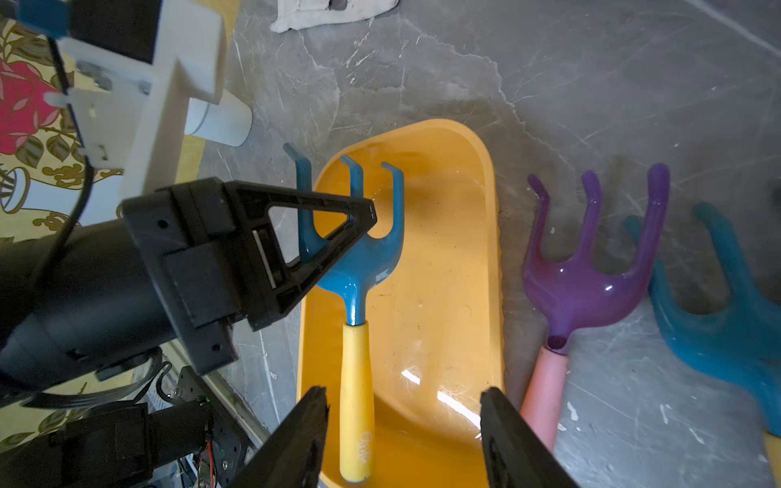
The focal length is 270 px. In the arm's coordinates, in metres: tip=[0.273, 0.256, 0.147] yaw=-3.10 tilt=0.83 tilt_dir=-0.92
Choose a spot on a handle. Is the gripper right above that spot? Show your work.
Handle: pixel (356, 404)
Where the gripper would land: (497, 347)
Gap right in the image ~ -0.063 m
Gap up in the image ~ -0.025 m
Image right, in the arm's axes = (cos(yaw), sin(yaw)) = (cos(-3.10), sin(-3.10)) = (-0.999, -0.042)
Image up, in the arm's axes = (-sin(yaw), cos(yaw)) = (0.042, -0.999)
Move = gap right * image right + gap up * image up = -0.063 * (-0.999, -0.042) + (-0.025) * (0.042, -0.999) = (0.062, 0.028) m
Goal = tip + move = (0.273, 0.256) + (0.062, 0.028) = (0.335, 0.284) m
Distance to move = sqrt(0.062**2 + 0.028**2) = 0.068 m
Lined up (within 0.02 m)? 0.068 >= 0.02, so no
